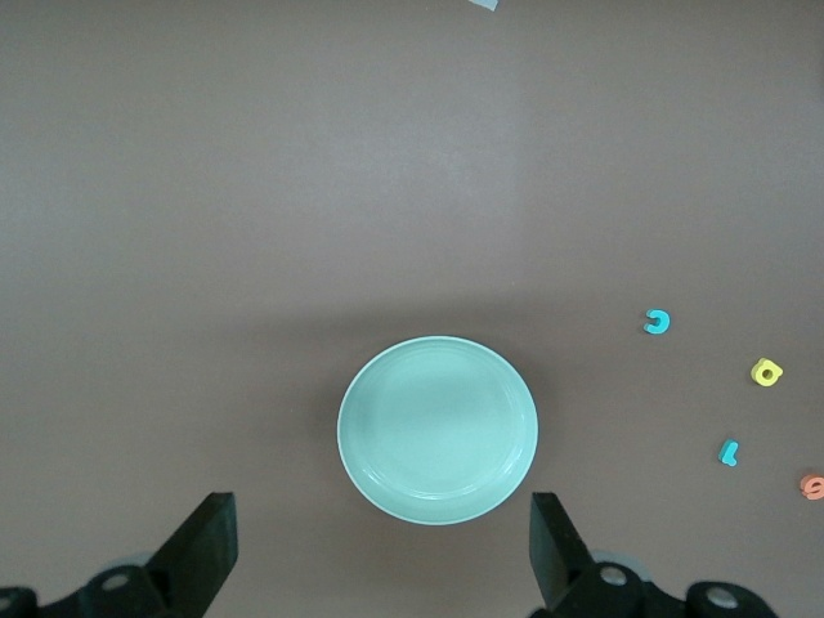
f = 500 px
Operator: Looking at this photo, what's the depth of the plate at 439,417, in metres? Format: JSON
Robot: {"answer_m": 0.510}
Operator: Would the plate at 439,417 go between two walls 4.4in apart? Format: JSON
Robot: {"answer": false}
